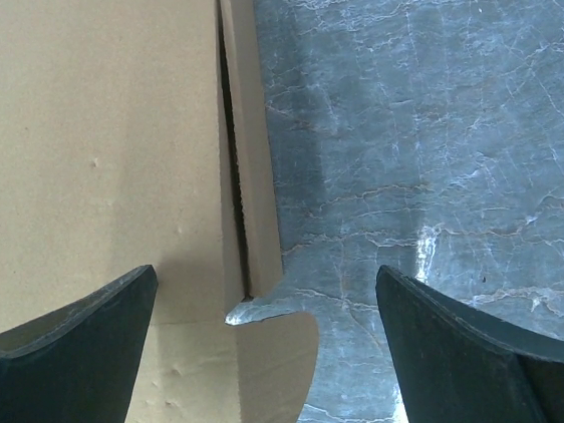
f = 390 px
Input: If I wanted my jaws lined up with the paper box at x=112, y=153, how far would I slide sideways in centimetres?
Output: Left: 6.6 cm
Input: If I'm looking through this camera, how far away is the paper box in centimetres?
Output: 17.0 cm
